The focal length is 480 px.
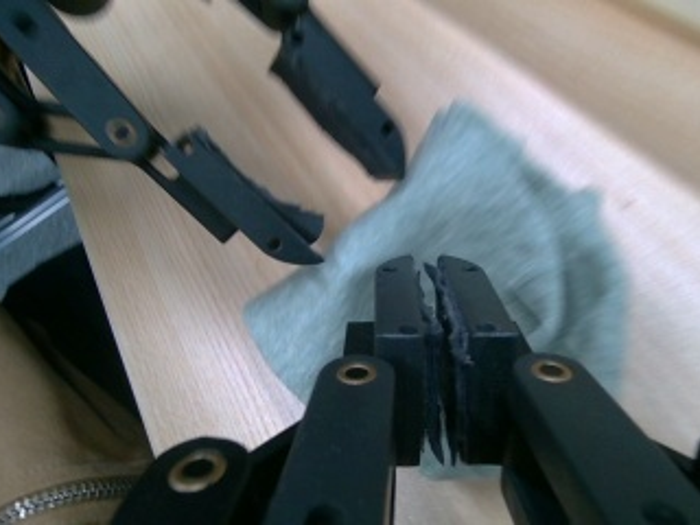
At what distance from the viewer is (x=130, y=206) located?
0.667ft

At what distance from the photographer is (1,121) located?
0.10m

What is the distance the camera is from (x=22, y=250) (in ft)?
4.07

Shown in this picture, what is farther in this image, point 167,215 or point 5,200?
point 5,200

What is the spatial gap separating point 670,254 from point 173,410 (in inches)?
6.10

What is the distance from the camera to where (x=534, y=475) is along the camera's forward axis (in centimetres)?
5.8

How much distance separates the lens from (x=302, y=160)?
182 mm

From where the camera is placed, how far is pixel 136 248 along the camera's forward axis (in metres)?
0.19

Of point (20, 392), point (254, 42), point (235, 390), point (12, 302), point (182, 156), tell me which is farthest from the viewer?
point (12, 302)

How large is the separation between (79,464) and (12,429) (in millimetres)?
29

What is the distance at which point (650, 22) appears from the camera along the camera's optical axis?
0.16m

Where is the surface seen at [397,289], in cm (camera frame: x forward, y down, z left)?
(7.9, 0.5, -0.8)

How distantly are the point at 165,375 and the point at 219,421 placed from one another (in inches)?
1.09

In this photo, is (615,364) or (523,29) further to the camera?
(523,29)

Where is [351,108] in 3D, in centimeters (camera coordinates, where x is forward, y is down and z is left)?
(11.0, -3.6, 0.0)

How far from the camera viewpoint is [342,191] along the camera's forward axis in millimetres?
170

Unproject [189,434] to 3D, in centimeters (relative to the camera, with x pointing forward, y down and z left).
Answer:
(15.0, 5.3, 4.9)

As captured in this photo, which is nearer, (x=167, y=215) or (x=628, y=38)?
(x=628, y=38)

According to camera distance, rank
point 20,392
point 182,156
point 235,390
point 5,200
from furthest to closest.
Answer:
point 5,200 → point 20,392 → point 235,390 → point 182,156

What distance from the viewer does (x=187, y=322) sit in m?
0.17

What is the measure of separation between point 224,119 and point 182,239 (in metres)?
0.06

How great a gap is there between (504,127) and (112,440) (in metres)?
0.20

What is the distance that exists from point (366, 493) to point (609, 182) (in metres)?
0.13
